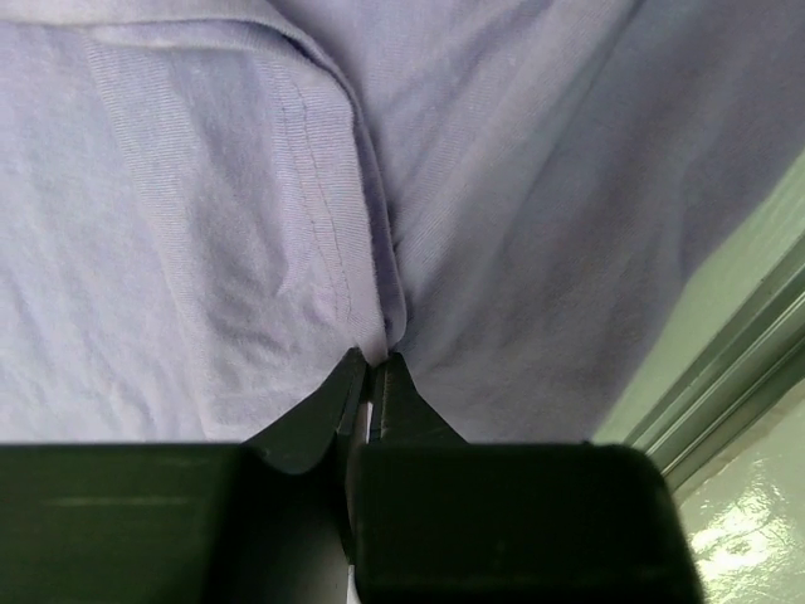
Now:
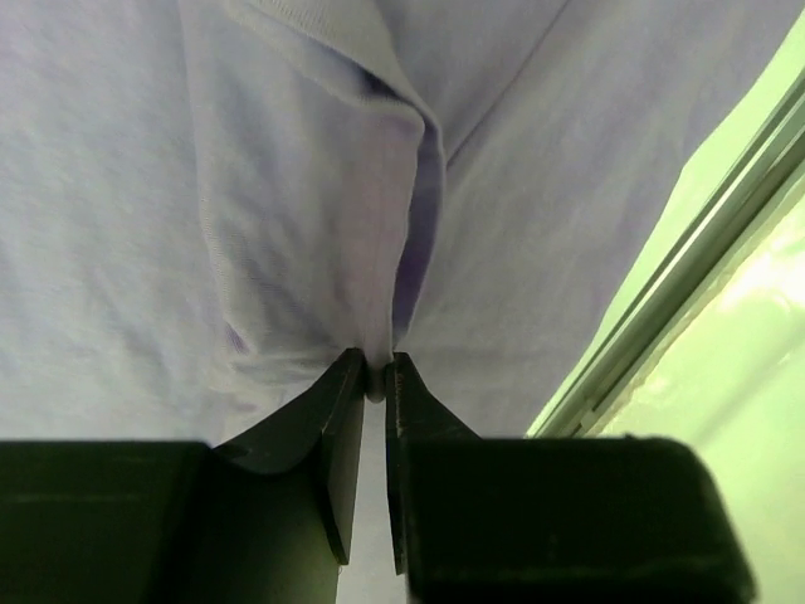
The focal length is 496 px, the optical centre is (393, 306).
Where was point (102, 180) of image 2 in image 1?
[83, 264]
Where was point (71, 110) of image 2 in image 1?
[55, 211]
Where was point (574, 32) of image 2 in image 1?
[494, 133]
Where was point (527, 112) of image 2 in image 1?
[452, 216]
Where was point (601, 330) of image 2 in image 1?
hidden
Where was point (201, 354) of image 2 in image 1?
[176, 409]
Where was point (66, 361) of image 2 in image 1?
[79, 398]
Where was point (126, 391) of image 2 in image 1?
[124, 429]
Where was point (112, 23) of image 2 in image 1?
[73, 148]
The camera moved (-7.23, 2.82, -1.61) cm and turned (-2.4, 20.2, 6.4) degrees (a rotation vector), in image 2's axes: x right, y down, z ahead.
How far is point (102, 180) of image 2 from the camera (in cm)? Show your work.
In image 1: (83, 264)
Lens distortion: small
Corrected for the turn = (83, 264) rotated by (2.4, -20.2, -6.4) degrees = (-254, 283)
Shift in x = -254 - 102 = -356 px
Pixels from centre = -254 - 393 = -647 px
Depth = (focal length * move right - pixels from centre * move ahead) / shift = (496 * (-7.23) - (-647) * (-1.61)) / (-356) = (-3586.08 - 1041.67) / (-356) = -4627.75 / (-356) = 13.0 cm
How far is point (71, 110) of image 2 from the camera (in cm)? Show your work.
In image 1: (55, 211)
Lens distortion: small
Corrected for the turn = (55, 211) rotated by (2.4, -20.2, -6.4) degrees = (-324, 211)
Shift in x = -324 - 71 = -395 px
Pixels from centre = -324 - 393 = -717 px
Depth = (focal length * move right - pixels from centre * move ahead) / shift = (496 * (-7.23) - (-717) * (-1.61)) / (-395) = (-3586.08 - 1154.37) / (-395) = -4740.45 / (-395) = 12.0 cm
